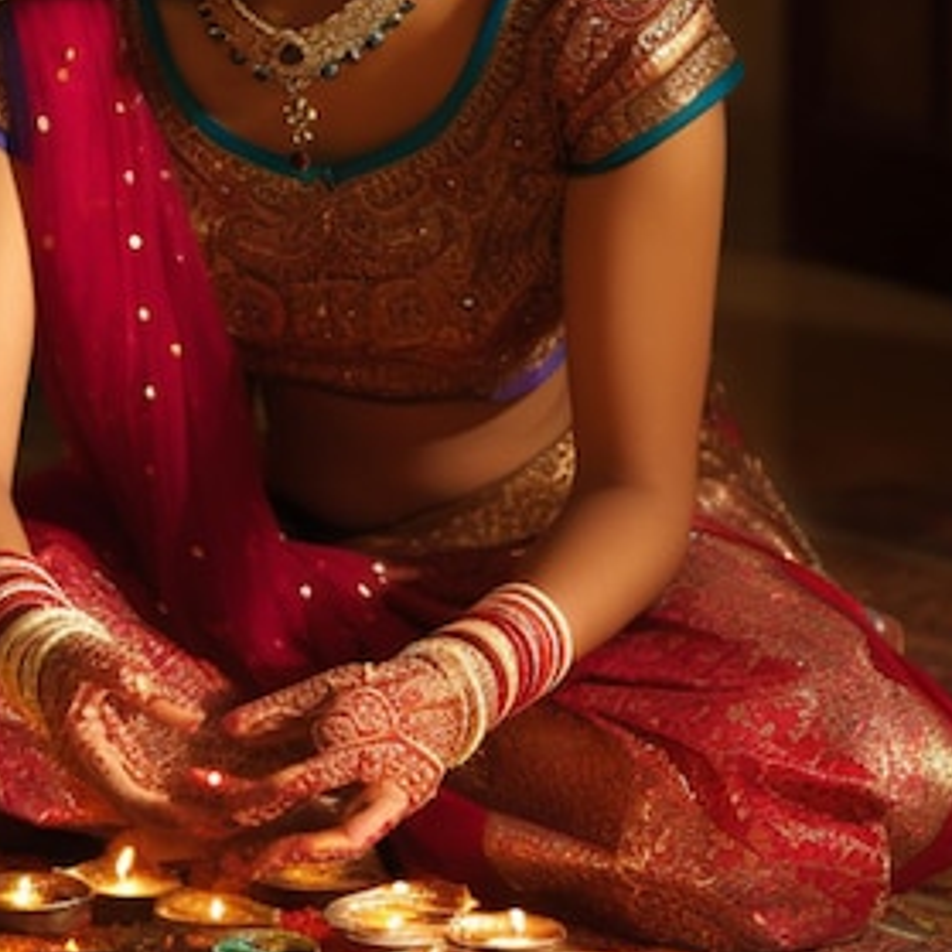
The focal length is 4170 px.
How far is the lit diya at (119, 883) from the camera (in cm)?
285.0
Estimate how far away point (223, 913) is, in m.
2.795
